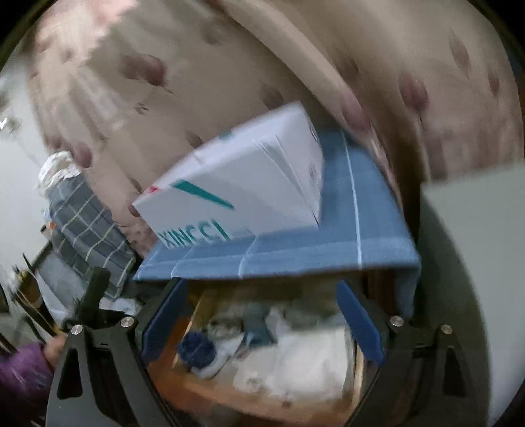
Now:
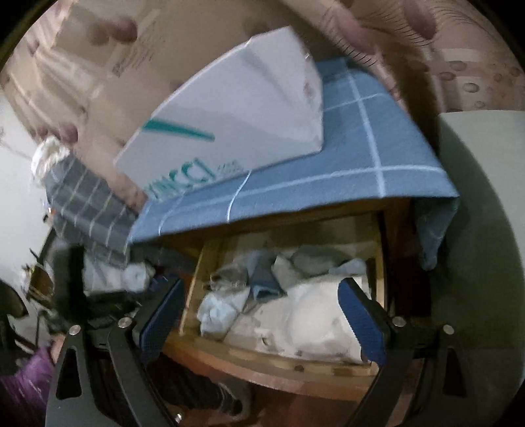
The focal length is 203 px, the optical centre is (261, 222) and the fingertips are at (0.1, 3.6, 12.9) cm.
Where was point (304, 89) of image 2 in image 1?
[309, 173]
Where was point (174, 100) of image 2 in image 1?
[203, 169]
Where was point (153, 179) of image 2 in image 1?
[169, 228]
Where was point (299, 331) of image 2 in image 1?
[288, 374]
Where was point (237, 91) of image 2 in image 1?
[257, 174]
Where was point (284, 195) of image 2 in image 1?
[286, 260]
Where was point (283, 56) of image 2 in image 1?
[296, 145]
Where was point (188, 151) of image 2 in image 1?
[206, 212]
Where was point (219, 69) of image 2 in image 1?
[245, 152]
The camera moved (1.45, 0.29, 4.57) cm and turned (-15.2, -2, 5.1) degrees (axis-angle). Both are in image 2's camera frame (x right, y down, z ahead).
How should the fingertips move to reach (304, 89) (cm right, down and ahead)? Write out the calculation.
Same point in image 1: (309, 173)
Lens distortion: too large to triangulate
Depth: about 16.2 cm
Right of the camera: about 4.1 cm
Down from the camera: about -12.9 cm
Offset = (right, down, depth) - fingertips = (4.1, -12.9, 16.2) - (0.1, 3.6, 12.9) = (4.0, -16.5, 3.3) cm
If I closed now, would that point be between the fingertips? no
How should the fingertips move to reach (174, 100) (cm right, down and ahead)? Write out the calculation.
Same point in image 1: (203, 169)
Lens distortion: too large to triangulate
Depth: about 14.1 cm
Right of the camera: about -7.6 cm
Down from the camera: about -10.7 cm
Offset = (right, down, depth) - fingertips = (-7.6, -10.7, 14.1) - (0.1, 3.6, 12.9) = (-7.7, -14.3, 1.2) cm
If I closed now, would that point be between the fingertips? no
